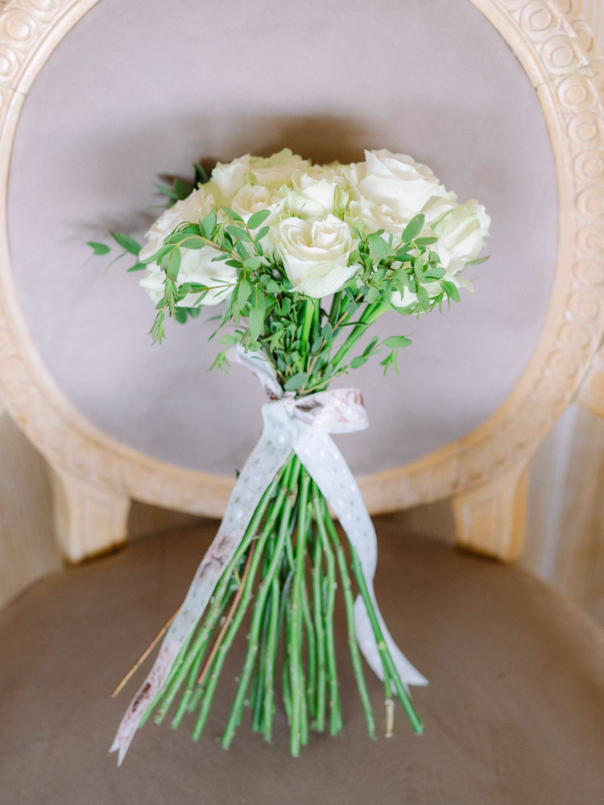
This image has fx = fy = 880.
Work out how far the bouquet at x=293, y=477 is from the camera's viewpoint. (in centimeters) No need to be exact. 59
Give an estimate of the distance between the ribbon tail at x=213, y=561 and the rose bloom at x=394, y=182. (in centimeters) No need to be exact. 27
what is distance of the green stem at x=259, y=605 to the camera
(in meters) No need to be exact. 0.58
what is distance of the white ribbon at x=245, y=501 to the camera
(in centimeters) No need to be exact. 58
